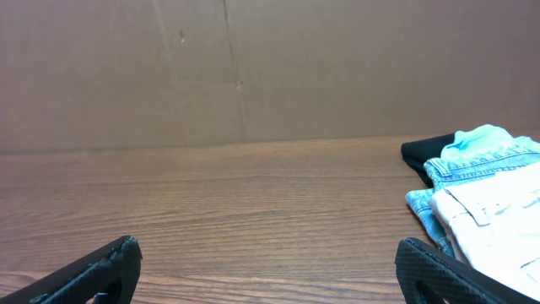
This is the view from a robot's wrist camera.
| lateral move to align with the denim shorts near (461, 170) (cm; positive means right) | 26.1 |
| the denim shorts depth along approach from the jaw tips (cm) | 25.3 |
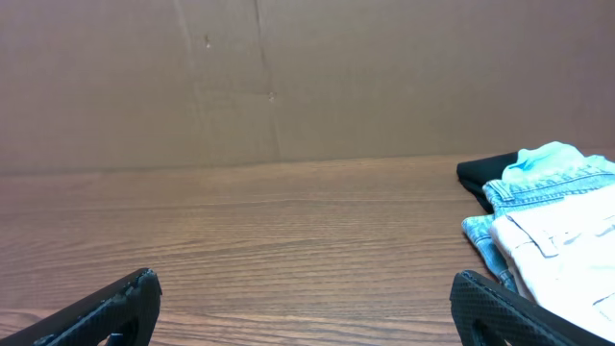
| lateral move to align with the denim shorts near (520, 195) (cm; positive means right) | 25.4 |
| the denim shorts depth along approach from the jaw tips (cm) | 25.2 |
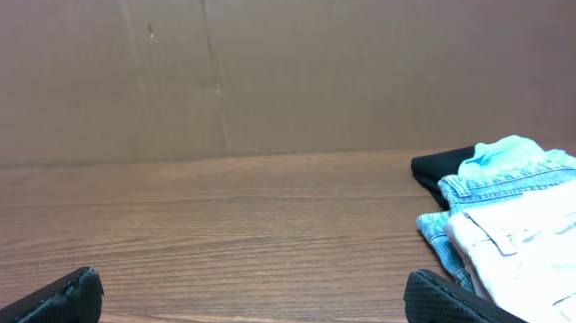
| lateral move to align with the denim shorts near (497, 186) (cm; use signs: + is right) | 27.4 |
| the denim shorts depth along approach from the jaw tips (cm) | 25.1 |
